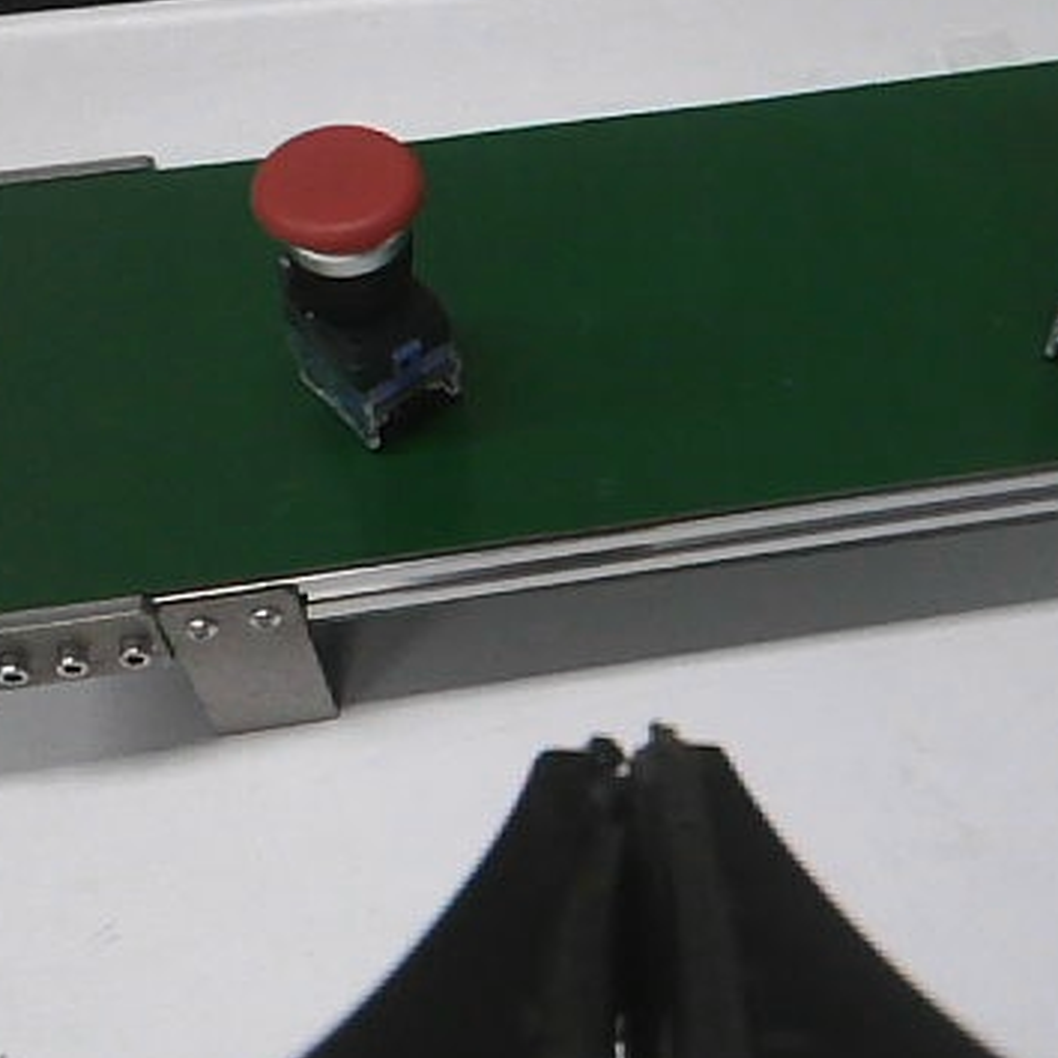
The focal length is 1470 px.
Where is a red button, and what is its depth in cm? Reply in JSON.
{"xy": [342, 186], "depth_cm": 33.6}
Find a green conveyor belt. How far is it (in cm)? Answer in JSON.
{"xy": [766, 303], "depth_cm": 41.3}
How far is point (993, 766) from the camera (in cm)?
41.3
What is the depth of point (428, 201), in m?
0.435
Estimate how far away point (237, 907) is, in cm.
38.9
